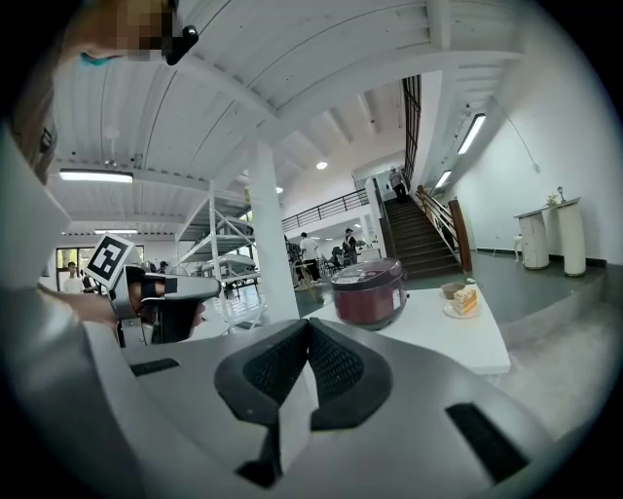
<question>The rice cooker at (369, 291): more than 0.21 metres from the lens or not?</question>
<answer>Yes.</answer>
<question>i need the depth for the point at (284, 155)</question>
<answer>6.5 metres.</answer>
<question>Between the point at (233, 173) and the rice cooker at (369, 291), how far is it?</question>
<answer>2.5 metres.</answer>
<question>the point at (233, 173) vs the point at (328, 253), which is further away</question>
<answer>The point at (328, 253).</answer>
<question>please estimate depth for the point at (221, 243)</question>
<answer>1.5 metres.</answer>
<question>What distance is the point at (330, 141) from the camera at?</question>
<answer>6.4 metres.</answer>
